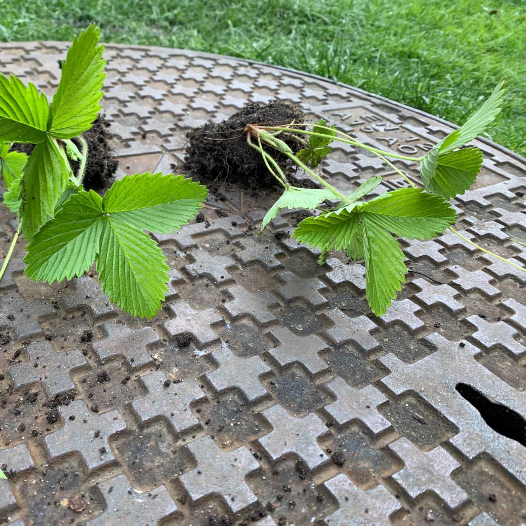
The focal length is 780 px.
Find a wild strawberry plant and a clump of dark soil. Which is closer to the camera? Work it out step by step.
Wild strawberry plant: at (61, 190), depth: about 36.3 cm
Clump of dark soil: at (235, 148), depth: about 49.8 cm
Comparison: 36.3 < 49.8
Closer to the camera: wild strawberry plant
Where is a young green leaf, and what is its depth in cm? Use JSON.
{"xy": [117, 237], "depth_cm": 37.0}
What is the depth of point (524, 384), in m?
0.38
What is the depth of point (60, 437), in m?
0.34
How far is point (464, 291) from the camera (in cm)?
43.3
